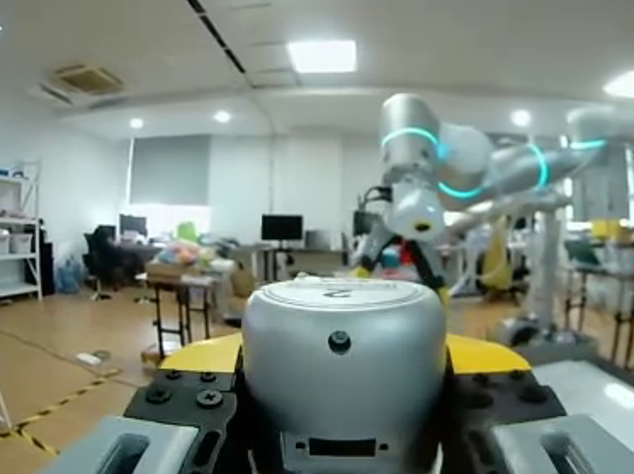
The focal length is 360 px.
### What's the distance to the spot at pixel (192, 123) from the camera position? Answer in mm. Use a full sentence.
The camera is separated from the spot at pixel (192, 123) by 4687 millimetres.

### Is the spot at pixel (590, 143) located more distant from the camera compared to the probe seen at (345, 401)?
yes

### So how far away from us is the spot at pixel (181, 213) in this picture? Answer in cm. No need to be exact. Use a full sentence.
Seen from the camera, the spot at pixel (181, 213) lies at a depth of 495 centimetres.

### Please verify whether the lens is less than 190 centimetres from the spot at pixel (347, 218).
no

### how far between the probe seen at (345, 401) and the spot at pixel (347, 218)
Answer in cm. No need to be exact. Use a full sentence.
The distance of the probe seen at (345, 401) from the spot at pixel (347, 218) is about 472 centimetres.

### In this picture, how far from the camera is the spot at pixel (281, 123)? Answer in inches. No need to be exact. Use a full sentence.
The spot at pixel (281, 123) is at a depth of 188 inches.

